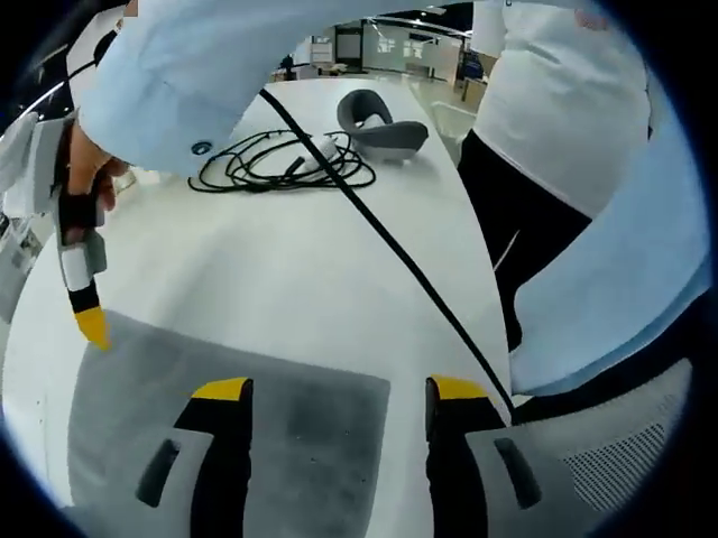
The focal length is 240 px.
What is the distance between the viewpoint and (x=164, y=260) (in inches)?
8.62

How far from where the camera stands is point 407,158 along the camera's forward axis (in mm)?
335

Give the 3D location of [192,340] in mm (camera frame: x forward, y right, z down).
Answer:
(169, -139, 58)

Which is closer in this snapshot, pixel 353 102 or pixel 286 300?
pixel 286 300

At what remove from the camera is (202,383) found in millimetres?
147

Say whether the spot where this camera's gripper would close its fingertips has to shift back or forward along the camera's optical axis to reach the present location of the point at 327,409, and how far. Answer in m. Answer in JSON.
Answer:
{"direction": "forward", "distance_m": 0.022}

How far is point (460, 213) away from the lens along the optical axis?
0.280 metres

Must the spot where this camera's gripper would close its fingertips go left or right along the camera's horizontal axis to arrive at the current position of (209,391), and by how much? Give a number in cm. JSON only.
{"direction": "left", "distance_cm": 6.2}

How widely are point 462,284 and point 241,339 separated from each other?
20.5 centimetres

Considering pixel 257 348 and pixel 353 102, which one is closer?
pixel 257 348

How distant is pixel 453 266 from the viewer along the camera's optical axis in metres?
0.227

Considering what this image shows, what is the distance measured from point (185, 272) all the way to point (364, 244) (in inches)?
7.61

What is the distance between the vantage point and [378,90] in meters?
0.771

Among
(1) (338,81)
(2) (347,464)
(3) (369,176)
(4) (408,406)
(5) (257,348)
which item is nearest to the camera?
(2) (347,464)

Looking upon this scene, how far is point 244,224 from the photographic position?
25.3 cm

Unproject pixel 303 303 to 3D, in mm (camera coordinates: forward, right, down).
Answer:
(197, -41, 25)

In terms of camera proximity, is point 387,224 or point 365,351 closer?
point 365,351

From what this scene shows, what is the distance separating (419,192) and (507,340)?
21.6 cm

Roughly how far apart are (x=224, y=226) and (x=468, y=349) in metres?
0.284

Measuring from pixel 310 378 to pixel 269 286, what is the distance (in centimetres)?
9.0

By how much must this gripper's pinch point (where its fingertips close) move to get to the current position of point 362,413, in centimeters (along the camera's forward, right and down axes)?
(2.2, 1.0, 4.7)

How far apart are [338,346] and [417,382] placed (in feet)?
0.218

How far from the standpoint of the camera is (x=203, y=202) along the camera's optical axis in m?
0.282

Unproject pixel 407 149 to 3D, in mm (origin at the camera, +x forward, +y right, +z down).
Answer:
(312, 82, -183)

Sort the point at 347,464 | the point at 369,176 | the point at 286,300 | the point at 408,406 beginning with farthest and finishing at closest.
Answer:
the point at 369,176 → the point at 286,300 → the point at 408,406 → the point at 347,464

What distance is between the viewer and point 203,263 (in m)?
0.218

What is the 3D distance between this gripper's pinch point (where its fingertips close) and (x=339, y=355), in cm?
4.9
